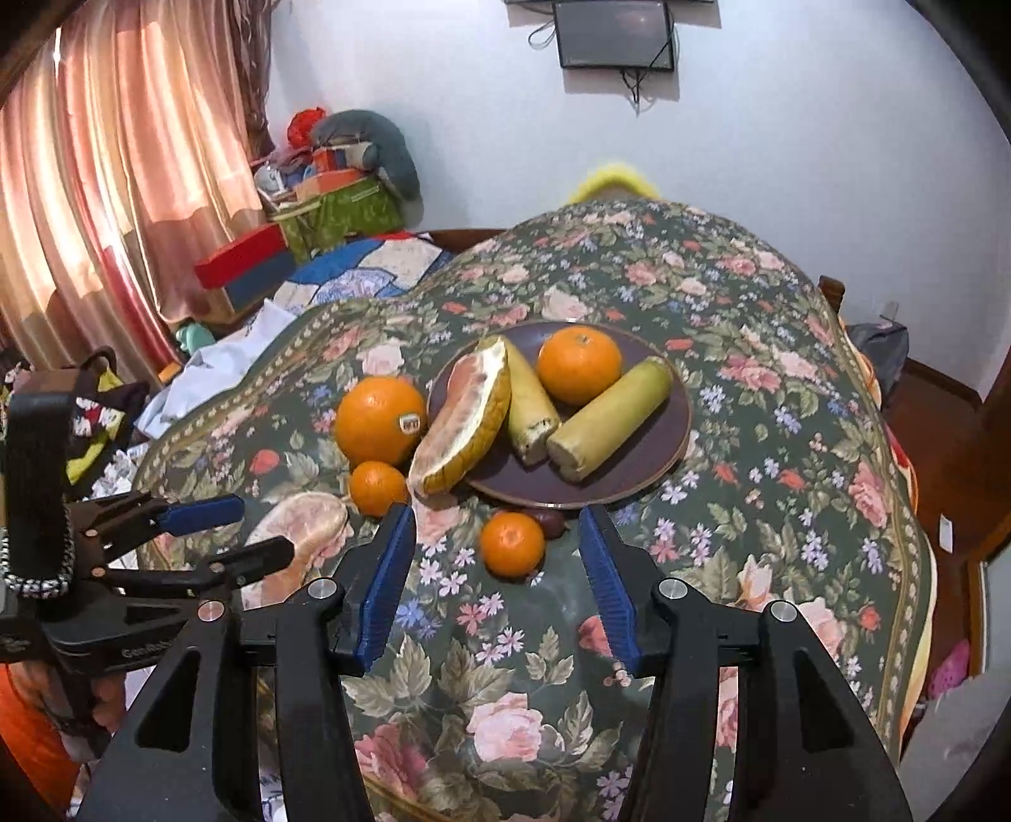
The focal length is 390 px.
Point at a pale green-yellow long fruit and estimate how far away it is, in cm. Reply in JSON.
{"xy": [584, 441], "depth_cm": 22.5}
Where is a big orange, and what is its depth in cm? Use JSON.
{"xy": [380, 420], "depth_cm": 23.6}
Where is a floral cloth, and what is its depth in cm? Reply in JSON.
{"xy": [496, 706], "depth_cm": 14.4}
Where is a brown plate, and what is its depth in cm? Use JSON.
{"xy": [647, 454], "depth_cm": 24.1}
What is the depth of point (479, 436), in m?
0.227
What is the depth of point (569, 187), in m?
1.330
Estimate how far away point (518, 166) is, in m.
1.346
